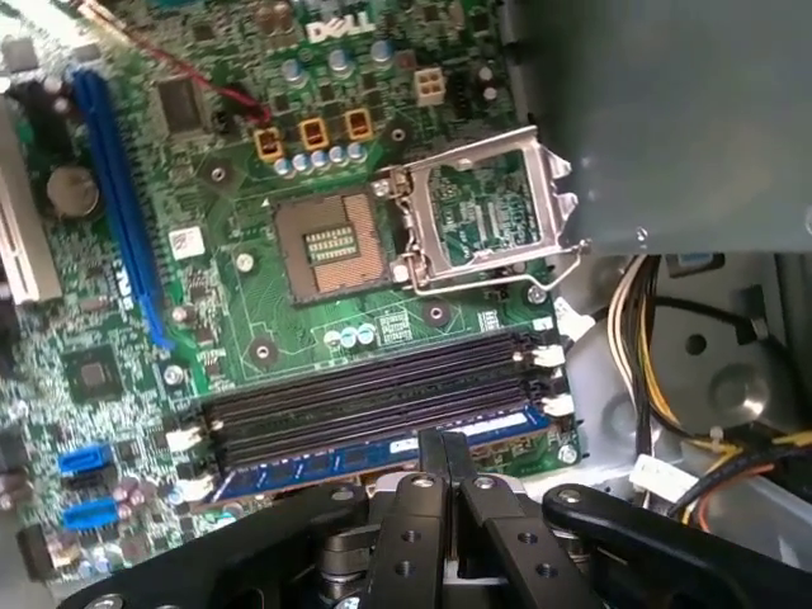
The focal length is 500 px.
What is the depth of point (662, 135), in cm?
12.3
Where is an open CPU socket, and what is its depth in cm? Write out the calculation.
Pixel: (333, 245)
Edge pixels: (320, 194), (344, 295)
Span in pixels = sqrt((344 - 320)^2 + (295 - 194)^2) = 104 px
Physical span: about 4.2 cm
Distance from the camera = focal length * physical span / span in pixels = 500 * 4.2 / 104 = 20.2 cm
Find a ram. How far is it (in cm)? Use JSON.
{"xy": [369, 463], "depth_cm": 18.9}
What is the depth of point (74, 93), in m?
0.19
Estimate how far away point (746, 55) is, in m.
0.09
